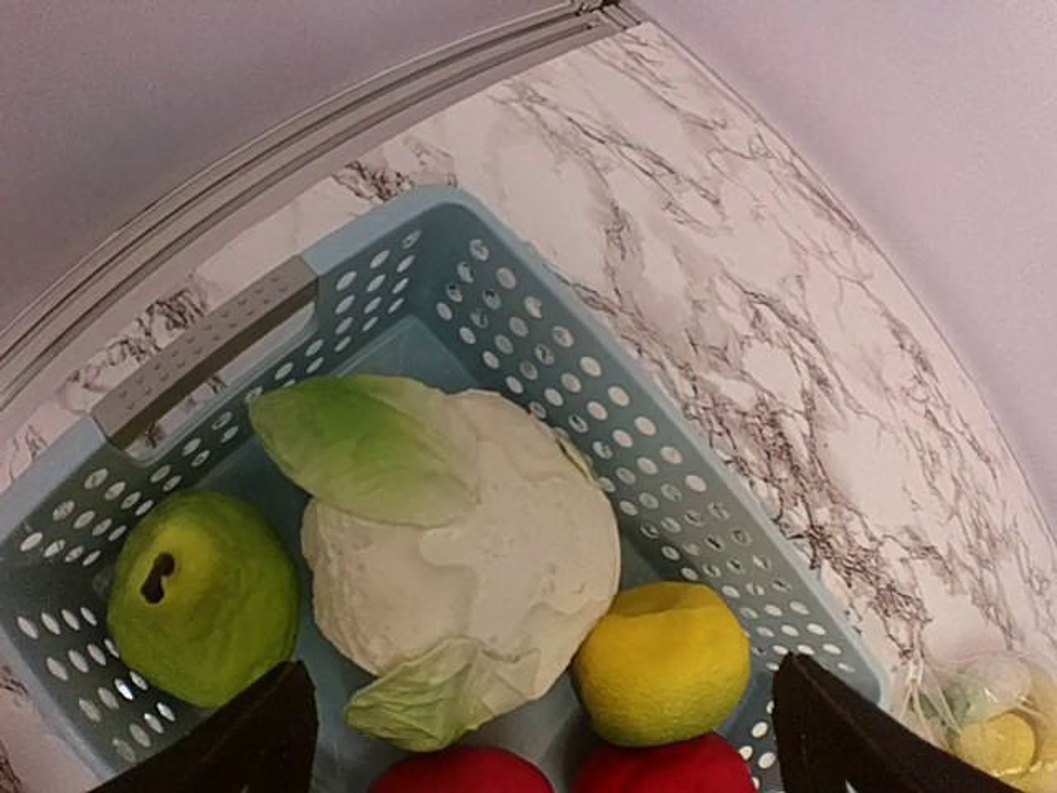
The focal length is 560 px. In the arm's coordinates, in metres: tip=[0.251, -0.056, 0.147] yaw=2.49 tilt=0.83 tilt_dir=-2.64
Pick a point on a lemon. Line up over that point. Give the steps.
Lemon: at (664, 661)
Going straight down, the gripper lands at: (455, 659)
Gap right in the image ≈ 0.076 m
Gap up in the image ≈ -0.007 m
Image right, in the arm's axes = (cos(yaw), sin(yaw)) = (cos(2.49), sin(2.49)) = (-0.795, 0.606)
Image up, in the arm's axes = (-sin(yaw), cos(yaw)) = (-0.606, -0.795)
Move = gap right * image right + gap up * image up = 0.076 * (-0.795, 0.606) + (-0.007) * (-0.606, -0.795) = (-0.056, 0.052) m
Goal = tip + move = (0.251, -0.056) + (-0.056, 0.052) = (0.195, -0.004) m
Distance to move = sqrt((-0.056)^2 + 0.052^2) = 0.076 m
Already lined up (within 0.02 m)? 0.076 >= 0.02, so no
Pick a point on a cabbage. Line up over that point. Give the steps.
Cabbage: at (471, 554)
Going straight down, the gripper lands at: (455, 659)
Gap right in the image ≈ 0.004 m
Gap up in the image ≈ 0.032 m
Image right, in the arm's axes = (cos(yaw), sin(yaw)) = (cos(2.49), sin(2.49)) = (-0.795, 0.606)
Image up, in the arm's axes = (-sin(yaw), cos(yaw)) = (-0.606, -0.795)
Move = gap right * image right + gap up * image up = 0.004 * (-0.795, 0.606) + 0.032 * (-0.606, -0.795) = (-0.023, -0.023) m
Goal = tip + move = (0.251, -0.056) + (-0.023, -0.023) = (0.228, -0.079) m
Distance to move = sqrt((-0.023)^2 + (-0.023)^2) = 0.033 m
Already lined up (within 0.02 m)? 0.033 >= 0.02, so no
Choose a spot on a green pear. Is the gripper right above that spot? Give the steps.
Green pear: at (202, 598)
Going straight down, the gripper lands at: (455, 659)
Gap right in the image ≈ -0.075 m
Gap up in the image ≈ 0.013 m
Image right, in the arm's axes = (cos(yaw), sin(yaw)) = (cos(2.49), sin(2.49)) = (-0.795, 0.606)
Image up, in the arm's axes = (-sin(yaw), cos(yaw)) = (-0.606, -0.795)
Move = gap right * image right + gap up * image up = -0.075 * (-0.795, 0.606) + 0.013 * (-0.606, -0.795) = (0.052, -0.056) m
Goal = tip + move = (0.251, -0.056) + (0.052, -0.056) = (0.303, -0.112) m
Distance to move = sqrt(0.052^2 + (-0.056)^2) = 0.076 m
Lined up (within 0.02 m)? 0.076 >= 0.02, so no
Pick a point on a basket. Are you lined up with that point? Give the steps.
Basket: at (496, 281)
Going straight down, the gripper lands at: (455, 659)
Gap right in the image ≈ 0.014 m
Gap up in the image ≈ 0.132 m
Image right, in the arm's axes = (cos(yaw), sin(yaw)) = (cos(2.49), sin(2.49)) = (-0.795, 0.606)
Image up, in the arm's axes = (-sin(yaw), cos(yaw)) = (-0.606, -0.795)
Move = gap right * image right + gap up * image up = 0.014 * (-0.795, 0.606) + 0.132 * (-0.606, -0.795) = (-0.091, -0.096) m
Goal = tip + move = (0.251, -0.056) + (-0.091, -0.096) = (0.160, -0.152) m
Distance to move = sqrt((-0.091)^2 + (-0.096)^2) = 0.132 m
Lined up (within 0.02 m)? 0.132 >= 0.02, so no
